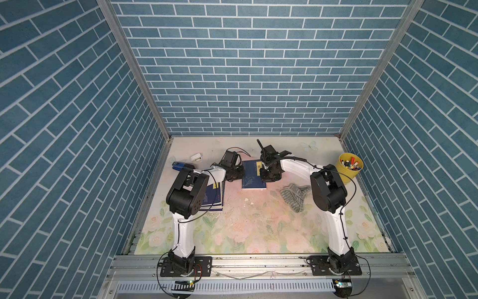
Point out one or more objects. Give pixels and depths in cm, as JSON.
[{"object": "pens in cup", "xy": [351, 165], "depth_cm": 96.0}, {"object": "aluminium base rail", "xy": [136, 268], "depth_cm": 76.2}]
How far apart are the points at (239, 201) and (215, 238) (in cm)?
21.0
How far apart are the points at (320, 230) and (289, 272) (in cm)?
23.5
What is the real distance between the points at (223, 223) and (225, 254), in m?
0.132
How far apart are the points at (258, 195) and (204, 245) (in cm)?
34.4
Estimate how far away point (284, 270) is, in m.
0.749
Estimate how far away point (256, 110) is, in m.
1.112
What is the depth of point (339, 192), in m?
0.588
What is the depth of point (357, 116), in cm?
111.7
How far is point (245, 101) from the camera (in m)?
1.073
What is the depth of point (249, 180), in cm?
100.6
